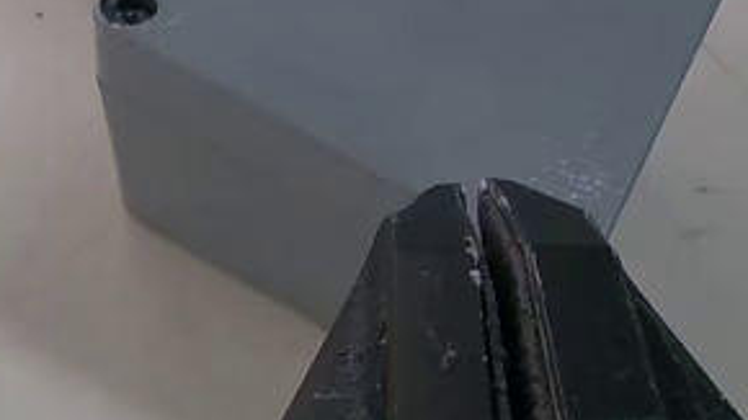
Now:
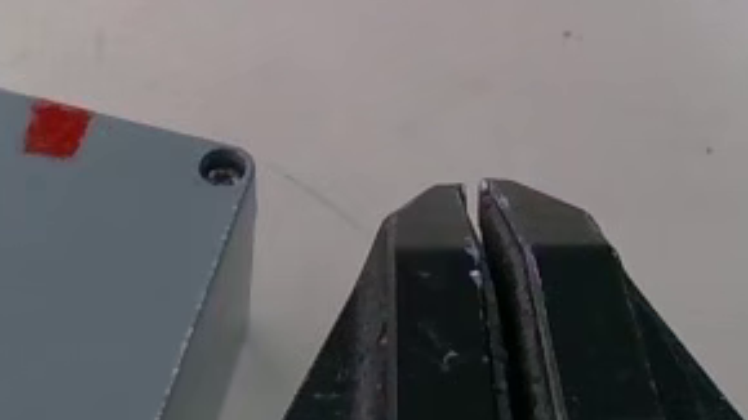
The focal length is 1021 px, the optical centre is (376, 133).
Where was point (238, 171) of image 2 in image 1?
out of view
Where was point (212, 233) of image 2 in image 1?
[702, 4]
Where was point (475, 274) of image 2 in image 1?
on the gripper
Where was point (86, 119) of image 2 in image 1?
out of view
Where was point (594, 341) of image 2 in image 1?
on the gripper
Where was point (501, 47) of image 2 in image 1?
out of view
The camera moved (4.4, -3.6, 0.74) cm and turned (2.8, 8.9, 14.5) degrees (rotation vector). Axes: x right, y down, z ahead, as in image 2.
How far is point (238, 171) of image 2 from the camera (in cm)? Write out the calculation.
Match in image 1: out of view, so can't triangulate
Estimated depth ≈ 16.6 cm
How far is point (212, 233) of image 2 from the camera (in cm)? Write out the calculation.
Match in image 1: (702, 4)
Lens distortion: small
With the camera's turn undone = (702, 4) rotated by (-2.8, -8.9, -14.5) degrees = (500, 3)
Shift in x = 500 - 212 = 288 px
Pixels from centre = 500 - 376 = 124 px
Depth = (focal length * move right - pixels from centre * move ahead) / shift = (1021 * 4.4 - 124 * 0.74) / 288 = (4492.4 - 91.76) / 288 = 4400.64 / 288 = 15.3 cm
